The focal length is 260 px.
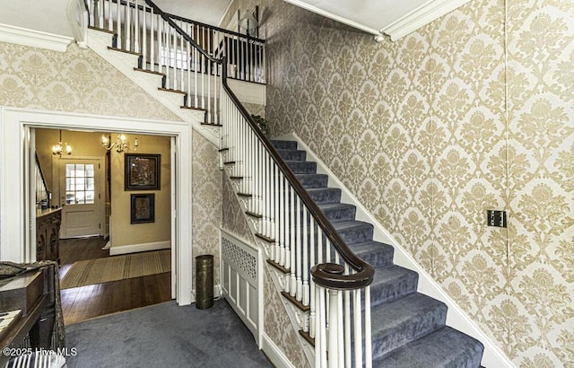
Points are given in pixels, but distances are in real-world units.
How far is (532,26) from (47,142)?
9.34 metres

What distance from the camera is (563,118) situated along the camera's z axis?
1520 mm

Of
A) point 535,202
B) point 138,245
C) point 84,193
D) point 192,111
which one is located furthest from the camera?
point 84,193

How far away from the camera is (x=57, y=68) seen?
2.63m

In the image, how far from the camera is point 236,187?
2.91 m

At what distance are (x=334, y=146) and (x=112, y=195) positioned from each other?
16.4ft

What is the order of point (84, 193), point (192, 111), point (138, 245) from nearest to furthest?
point (192, 111)
point (138, 245)
point (84, 193)

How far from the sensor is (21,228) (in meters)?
2.52

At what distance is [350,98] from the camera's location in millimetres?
2984

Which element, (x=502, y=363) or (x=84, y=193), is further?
(x=84, y=193)

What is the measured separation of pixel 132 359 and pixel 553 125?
11.6 ft

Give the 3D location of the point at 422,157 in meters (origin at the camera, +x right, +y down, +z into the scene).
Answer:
(1.16, -0.23, 2.26)

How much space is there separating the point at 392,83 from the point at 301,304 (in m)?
2.12

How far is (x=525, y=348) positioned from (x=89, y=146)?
370 inches

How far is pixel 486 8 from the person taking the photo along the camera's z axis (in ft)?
6.06

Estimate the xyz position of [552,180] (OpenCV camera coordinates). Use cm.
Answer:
(158, -2, 157)

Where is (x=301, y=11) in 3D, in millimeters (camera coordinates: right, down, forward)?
(209, -2442, 3732)

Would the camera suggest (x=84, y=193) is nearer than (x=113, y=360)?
No

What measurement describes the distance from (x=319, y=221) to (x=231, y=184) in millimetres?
1749

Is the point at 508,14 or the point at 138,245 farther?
the point at 138,245

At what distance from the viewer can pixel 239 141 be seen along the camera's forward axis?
279 centimetres

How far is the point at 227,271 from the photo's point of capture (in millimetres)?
3305

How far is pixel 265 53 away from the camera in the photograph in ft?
15.3
